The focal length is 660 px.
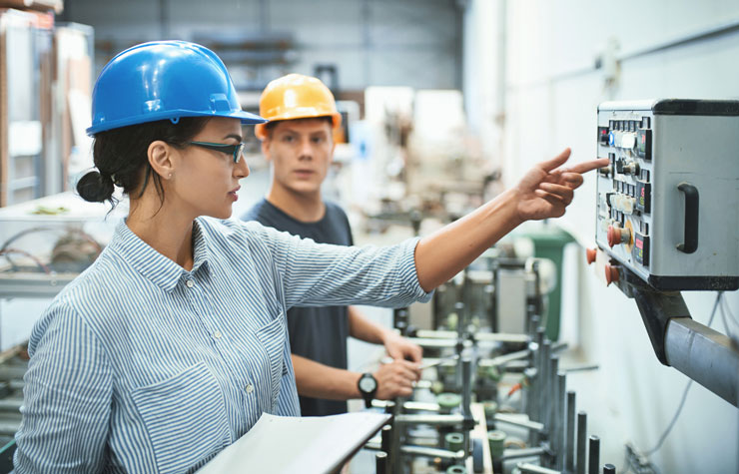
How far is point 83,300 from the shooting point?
3.57 ft

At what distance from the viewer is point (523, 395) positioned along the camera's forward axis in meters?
3.29

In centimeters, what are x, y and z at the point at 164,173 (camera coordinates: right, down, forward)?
(-38, -12, 123)

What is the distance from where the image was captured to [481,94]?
1098cm

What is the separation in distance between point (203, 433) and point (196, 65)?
68 centimetres

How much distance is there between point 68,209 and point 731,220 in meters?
3.04

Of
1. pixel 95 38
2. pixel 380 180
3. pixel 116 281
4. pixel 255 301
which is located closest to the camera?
pixel 116 281

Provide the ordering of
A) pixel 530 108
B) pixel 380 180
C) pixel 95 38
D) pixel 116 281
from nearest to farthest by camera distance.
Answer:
pixel 116 281, pixel 530 108, pixel 380 180, pixel 95 38

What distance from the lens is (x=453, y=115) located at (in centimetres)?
1049

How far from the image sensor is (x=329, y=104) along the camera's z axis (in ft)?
7.18

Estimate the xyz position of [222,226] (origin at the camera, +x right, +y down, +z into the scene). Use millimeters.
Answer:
(-325, -24, 1466)

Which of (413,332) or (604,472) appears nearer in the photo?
(604,472)

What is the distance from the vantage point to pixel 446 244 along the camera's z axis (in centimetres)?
139

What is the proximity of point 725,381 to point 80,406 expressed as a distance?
3.31 feet

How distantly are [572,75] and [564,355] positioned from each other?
6.00 ft

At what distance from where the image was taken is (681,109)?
1.18 metres

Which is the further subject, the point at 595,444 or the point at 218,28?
the point at 218,28

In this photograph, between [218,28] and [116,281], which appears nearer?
[116,281]

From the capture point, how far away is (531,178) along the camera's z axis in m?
1.34

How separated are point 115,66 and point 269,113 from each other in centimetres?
90

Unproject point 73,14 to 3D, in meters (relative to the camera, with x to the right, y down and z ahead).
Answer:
(-6.92, -5.20, 15.50)

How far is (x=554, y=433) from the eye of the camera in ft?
7.24

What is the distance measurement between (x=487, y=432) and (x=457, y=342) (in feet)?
1.26
